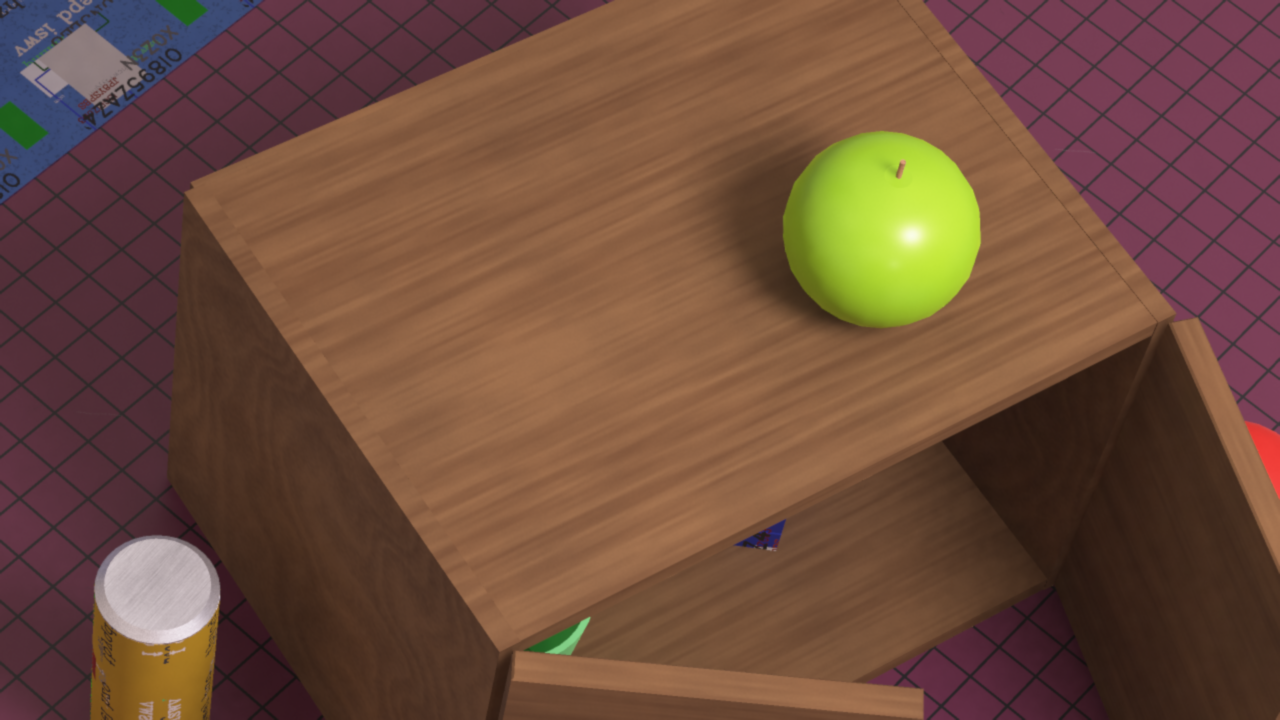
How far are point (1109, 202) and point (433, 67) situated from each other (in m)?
0.352

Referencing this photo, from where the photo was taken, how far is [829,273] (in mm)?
1632

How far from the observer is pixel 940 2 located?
81.96 inches

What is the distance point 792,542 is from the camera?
1.873 meters

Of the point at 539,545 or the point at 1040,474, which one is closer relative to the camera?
the point at 539,545

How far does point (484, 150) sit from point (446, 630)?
22.1 centimetres

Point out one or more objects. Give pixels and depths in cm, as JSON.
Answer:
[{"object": "can", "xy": [154, 632], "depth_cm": 166.1}]

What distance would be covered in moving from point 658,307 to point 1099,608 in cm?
29.9

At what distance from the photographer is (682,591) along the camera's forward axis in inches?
72.85

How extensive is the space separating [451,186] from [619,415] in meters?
0.132

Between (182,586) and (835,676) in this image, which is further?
(835,676)

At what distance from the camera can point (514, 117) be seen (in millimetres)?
1715

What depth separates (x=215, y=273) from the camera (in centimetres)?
167.8

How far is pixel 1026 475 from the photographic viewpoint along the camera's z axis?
185.7 centimetres

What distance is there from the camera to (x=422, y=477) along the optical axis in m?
1.608

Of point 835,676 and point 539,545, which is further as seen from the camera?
point 835,676

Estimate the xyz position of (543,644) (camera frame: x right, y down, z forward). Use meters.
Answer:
(-0.044, 0.130, 1.807)

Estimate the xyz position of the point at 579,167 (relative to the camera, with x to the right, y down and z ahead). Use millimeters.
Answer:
(-26, -83, 1705)
